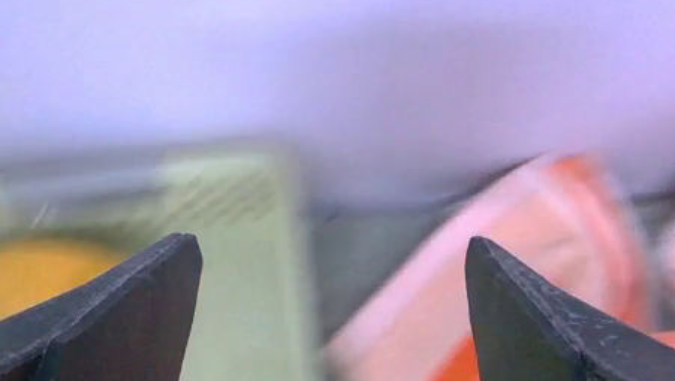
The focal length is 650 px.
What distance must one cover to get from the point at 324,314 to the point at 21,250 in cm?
16.3

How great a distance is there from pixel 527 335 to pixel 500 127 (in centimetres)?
22.1

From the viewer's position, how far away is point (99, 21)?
8.94 inches

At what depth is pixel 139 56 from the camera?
0.247 meters

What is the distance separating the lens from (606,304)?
32.1 centimetres

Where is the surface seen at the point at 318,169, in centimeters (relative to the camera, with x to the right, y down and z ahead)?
(-1.0, -1.2, 35.3)

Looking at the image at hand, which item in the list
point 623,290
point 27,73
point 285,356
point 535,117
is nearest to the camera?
point 27,73

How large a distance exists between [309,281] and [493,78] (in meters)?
0.167

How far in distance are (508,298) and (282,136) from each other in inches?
8.61

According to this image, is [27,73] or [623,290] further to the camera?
[623,290]

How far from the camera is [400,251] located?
1.216 ft

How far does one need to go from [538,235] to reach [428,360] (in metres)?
0.086

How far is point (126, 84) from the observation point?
26.8 centimetres

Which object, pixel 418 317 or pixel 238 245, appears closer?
pixel 418 317

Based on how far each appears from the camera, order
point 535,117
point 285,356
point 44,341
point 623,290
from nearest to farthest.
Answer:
point 44,341 → point 535,117 → point 623,290 → point 285,356

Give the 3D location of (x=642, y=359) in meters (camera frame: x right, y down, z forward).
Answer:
(0.038, 0.021, 0.079)

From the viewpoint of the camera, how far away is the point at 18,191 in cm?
32.5

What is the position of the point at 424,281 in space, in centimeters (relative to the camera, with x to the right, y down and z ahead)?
(4.6, 4.8, 34.0)

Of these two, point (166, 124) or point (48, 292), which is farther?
point (48, 292)

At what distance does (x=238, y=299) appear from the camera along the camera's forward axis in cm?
36.2

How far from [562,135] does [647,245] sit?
0.099 metres

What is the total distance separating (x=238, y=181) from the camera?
0.323 metres

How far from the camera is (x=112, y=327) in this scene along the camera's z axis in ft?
0.326
